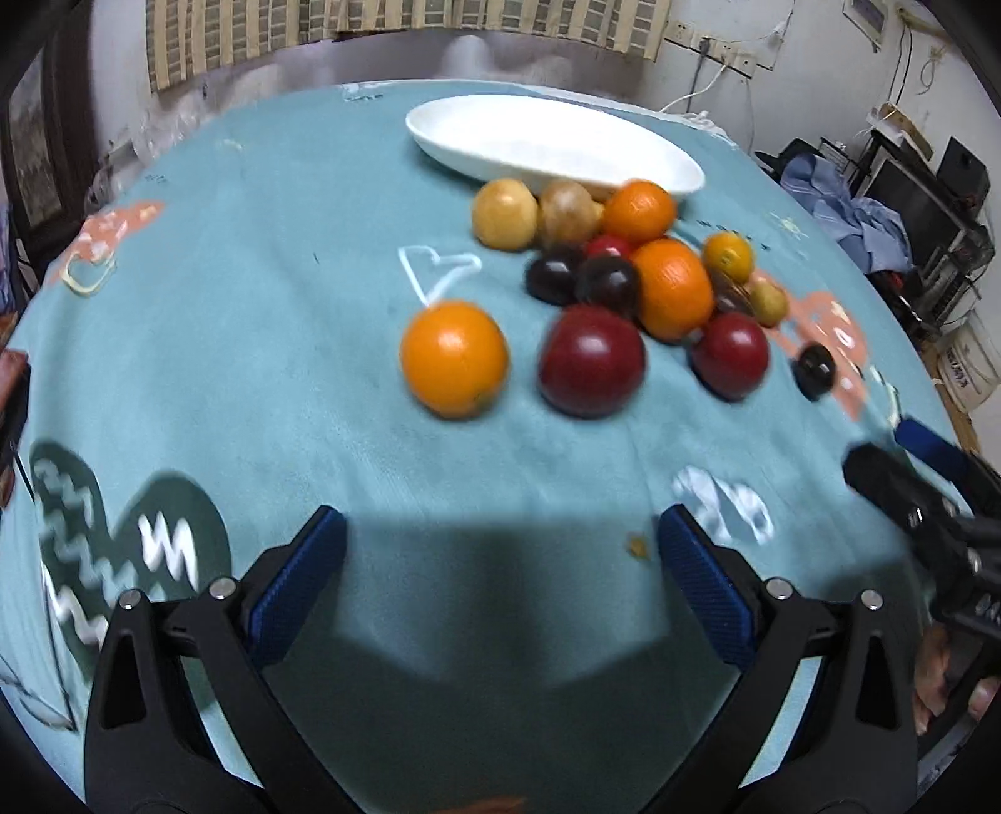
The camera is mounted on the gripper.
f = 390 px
Width-wise, the small orange fruit at (x=453, y=351) comes in at 1.5in.
The small orange fruit at (x=453, y=351) sits 4.6in from the camera.
Between the small orange fruit at (x=453, y=351) and the white oval plate at (x=533, y=139), the distance is 11.9in.
The picture puts the white oval plate at a depth of 12.0in.
